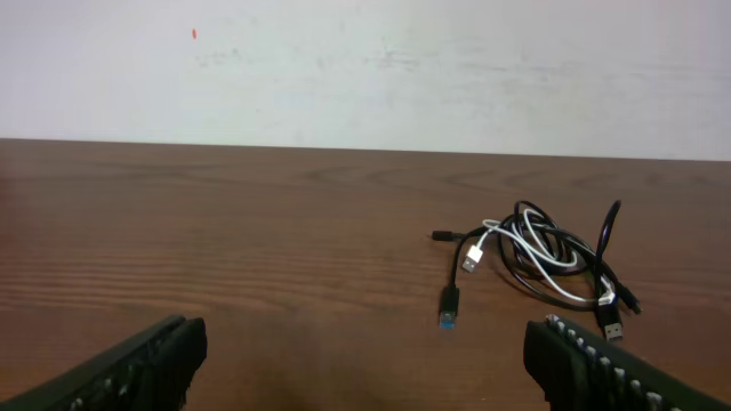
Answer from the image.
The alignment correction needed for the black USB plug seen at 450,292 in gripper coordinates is 0.08m right and 0.15m down.
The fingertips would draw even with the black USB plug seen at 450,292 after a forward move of 0.20m.
